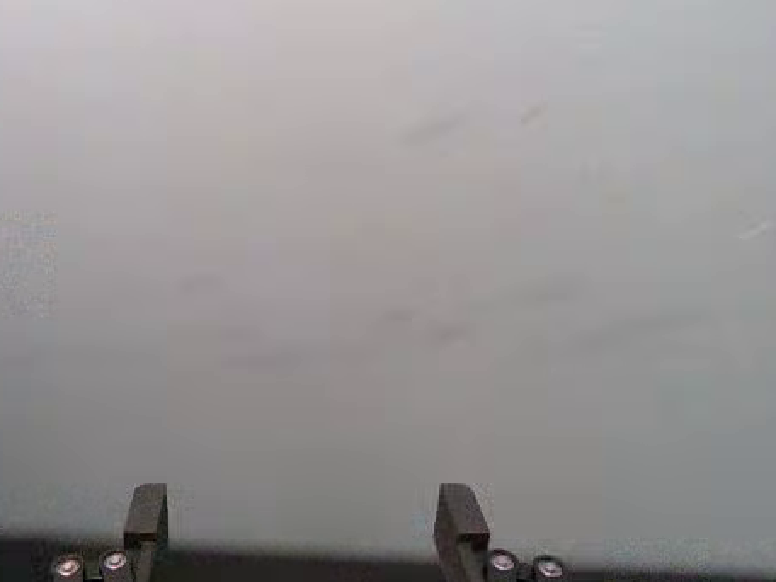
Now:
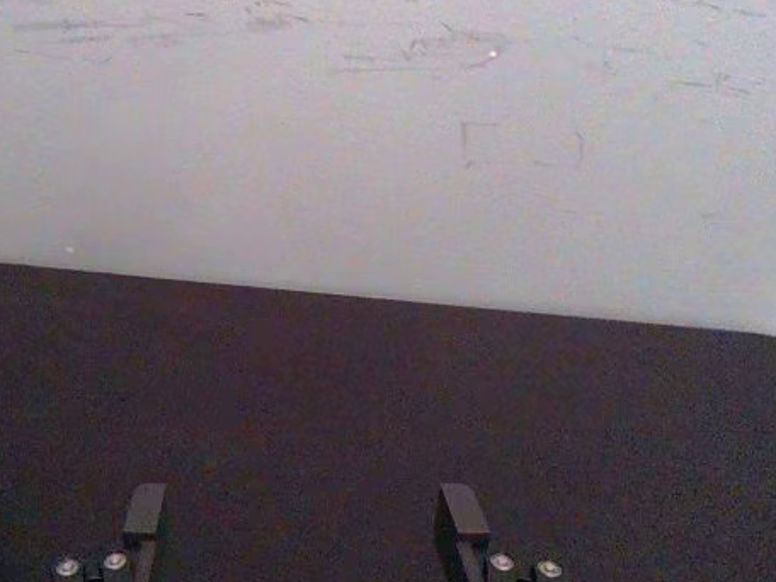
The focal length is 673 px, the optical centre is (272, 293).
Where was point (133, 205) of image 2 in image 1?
[346, 493]
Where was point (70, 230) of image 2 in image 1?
[293, 517]
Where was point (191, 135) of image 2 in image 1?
[389, 432]
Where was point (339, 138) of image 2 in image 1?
[533, 423]
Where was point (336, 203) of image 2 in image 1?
[542, 479]
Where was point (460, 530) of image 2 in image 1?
on the gripper
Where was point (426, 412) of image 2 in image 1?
out of view
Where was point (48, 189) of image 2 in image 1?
[269, 485]
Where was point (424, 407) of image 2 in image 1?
out of view
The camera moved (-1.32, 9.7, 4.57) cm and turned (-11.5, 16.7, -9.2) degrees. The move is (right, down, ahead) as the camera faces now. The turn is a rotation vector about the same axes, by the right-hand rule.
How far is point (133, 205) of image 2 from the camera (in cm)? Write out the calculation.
Match in image 1: (346, 493)
Lens distortion: small
Corrected for the turn = (346, 493) rotated by (11.5, -16.7, 9.2) degrees = (128, 347)
Shift in y = 347 - 205 = 142 px
Pixels from centre = 347 - 293 = 54 px
Depth = (focal length · move down - pixels from centre · move ahead) / shift = (673 · 9.7 - 54 · 4.57) / 142 = (6528.1 - 246.78) / 142 = 6281.32 / 142 = 44.2 cm
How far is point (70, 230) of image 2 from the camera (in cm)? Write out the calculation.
Match in image 1: (293, 517)
Lens distortion: small
Corrected for the turn = (293, 517) rotated by (11.5, -16.7, 9.2) degrees = (71, 365)
Shift in y = 365 - 230 = 135 px
Pixels from centre = 365 - 293 = 72 px
Depth = (focal length · move down - pixels from centre · move ahead) / shift = (673 · 9.7 - 72 · 4.57) / 135 = (6528.1 - 329.04) / 135 = 6199.06 / 135 = 45.9 cm
